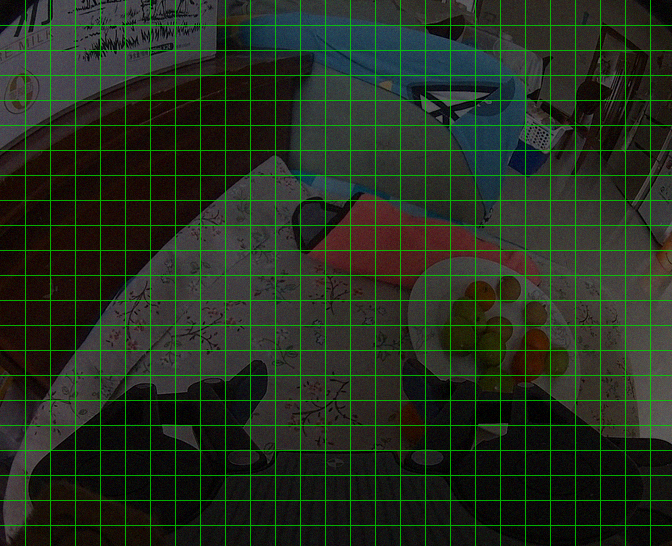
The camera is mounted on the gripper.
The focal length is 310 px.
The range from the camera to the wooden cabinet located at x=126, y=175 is 18.9 centimetres.
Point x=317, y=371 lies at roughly 23.5 centimetres from the camera.
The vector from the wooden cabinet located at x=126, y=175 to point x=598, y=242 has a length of 177.4 centimetres.
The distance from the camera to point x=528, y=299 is 30.7 centimetres.
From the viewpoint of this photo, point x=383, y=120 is 36.8 centimetres away.
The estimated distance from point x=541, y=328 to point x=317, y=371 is 24.4 centimetres.
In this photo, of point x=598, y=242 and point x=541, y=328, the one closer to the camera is point x=541, y=328.
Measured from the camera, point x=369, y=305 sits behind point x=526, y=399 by 20.6 centimetres.
